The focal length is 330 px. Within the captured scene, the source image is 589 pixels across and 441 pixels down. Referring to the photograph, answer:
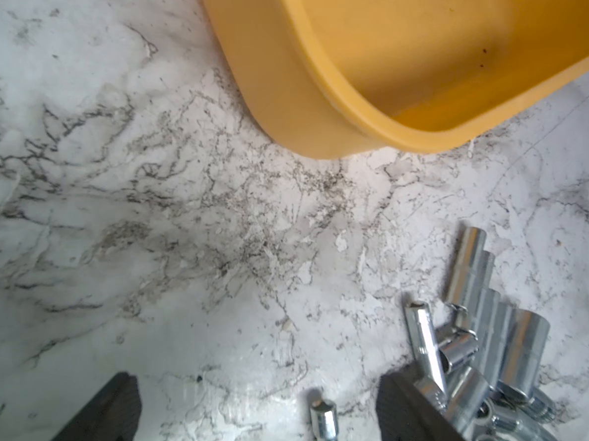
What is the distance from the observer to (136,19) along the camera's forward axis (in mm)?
120

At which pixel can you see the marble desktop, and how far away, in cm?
[23,205], 9.8 cm

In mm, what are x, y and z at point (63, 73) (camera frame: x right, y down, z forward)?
(-82, -49, 106)

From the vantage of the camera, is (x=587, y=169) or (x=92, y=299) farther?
(x=587, y=169)

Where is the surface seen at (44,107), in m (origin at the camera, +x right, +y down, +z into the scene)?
(-0.086, -0.036, 0.102)

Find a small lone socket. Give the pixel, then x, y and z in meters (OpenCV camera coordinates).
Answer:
(325, 422), at (0.011, 0.079, 0.147)

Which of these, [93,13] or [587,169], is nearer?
[93,13]

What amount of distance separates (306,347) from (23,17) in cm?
16.2

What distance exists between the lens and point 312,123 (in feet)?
0.36

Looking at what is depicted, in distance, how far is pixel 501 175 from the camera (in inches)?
9.37

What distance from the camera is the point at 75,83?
10.7cm

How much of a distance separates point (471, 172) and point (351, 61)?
0.10 metres

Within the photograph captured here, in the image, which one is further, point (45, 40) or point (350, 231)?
point (350, 231)

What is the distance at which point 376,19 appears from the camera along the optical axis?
0.603 feet

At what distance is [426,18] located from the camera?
20.5 centimetres

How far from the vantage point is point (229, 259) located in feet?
0.44

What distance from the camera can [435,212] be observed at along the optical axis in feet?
0.66

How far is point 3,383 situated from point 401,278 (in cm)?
17.2

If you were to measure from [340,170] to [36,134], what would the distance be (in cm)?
12.9
